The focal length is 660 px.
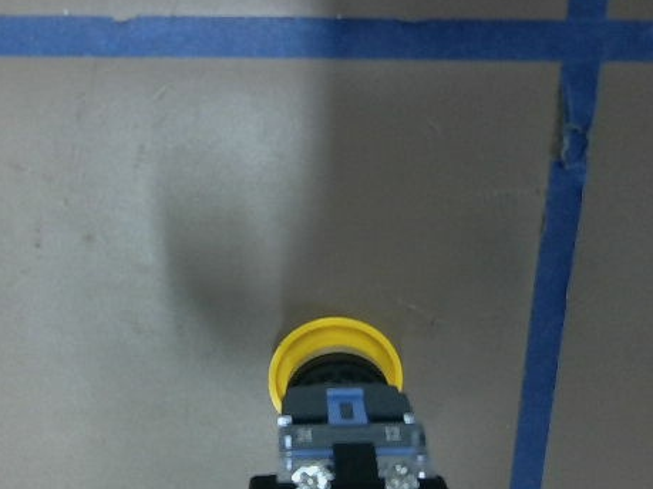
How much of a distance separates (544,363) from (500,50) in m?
0.091

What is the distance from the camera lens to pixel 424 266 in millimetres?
189

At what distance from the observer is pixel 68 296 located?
0.187 m

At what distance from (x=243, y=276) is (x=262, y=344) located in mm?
22

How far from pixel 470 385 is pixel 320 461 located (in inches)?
3.44

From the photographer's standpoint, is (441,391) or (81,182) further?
(441,391)

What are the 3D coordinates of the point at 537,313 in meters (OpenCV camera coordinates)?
(0.061, 0.020, 0.194)

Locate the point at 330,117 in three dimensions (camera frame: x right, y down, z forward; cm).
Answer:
(0.1, -3.4, 17.7)

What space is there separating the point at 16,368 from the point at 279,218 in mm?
92

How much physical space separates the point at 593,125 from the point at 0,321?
0.573 feet

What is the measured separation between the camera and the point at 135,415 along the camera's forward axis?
0.198 m

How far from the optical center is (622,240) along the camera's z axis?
18.9cm

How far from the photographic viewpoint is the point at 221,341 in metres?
0.192

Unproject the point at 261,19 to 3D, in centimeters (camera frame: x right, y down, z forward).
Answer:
(-1.7, -5.7, 16.9)

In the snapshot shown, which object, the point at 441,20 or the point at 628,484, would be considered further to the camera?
the point at 628,484

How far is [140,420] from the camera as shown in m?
0.198

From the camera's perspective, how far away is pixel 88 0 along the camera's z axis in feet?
0.545

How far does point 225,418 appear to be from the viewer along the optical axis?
0.199 m

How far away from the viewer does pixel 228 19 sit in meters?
0.169

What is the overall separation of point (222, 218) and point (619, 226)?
0.361 ft

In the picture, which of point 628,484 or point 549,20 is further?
point 628,484
